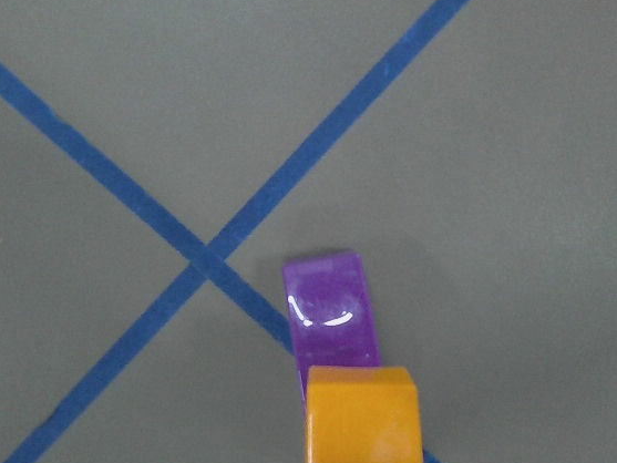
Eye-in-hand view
Can you tell how far the purple block seen at x=329, y=307 is from the camera (m)?
=> 0.193
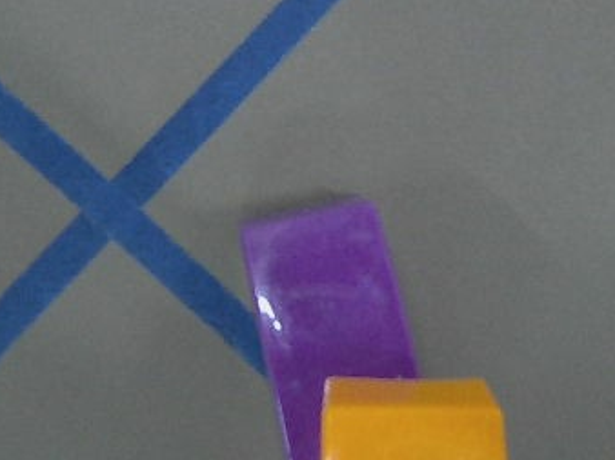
Can you tell how far the surface at x=22, y=166 is from the camera (m)?
=> 0.204
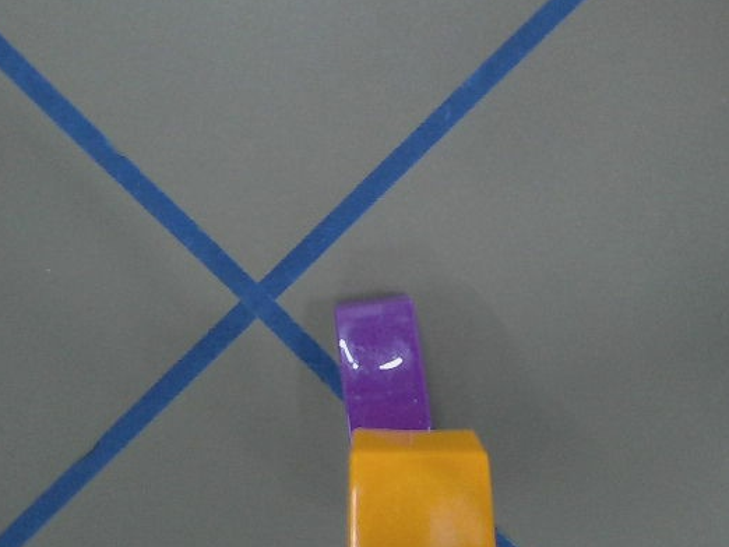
Can you tell how far the purple block seen at x=383, y=369 is from the camera (m)?
=> 0.246
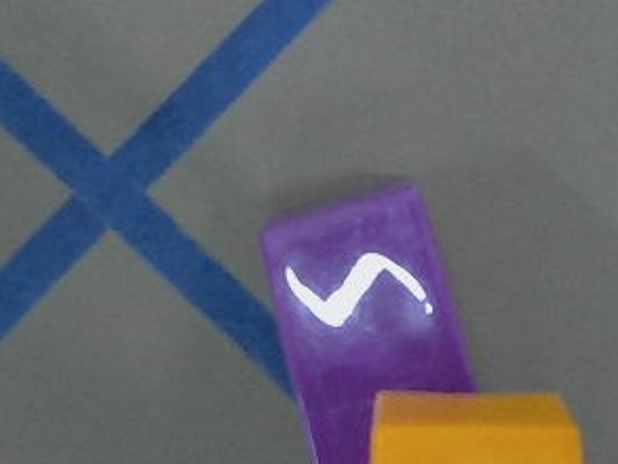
Can you tell how far the surface at x=564, y=357 is from the camera (m)?
=> 0.200
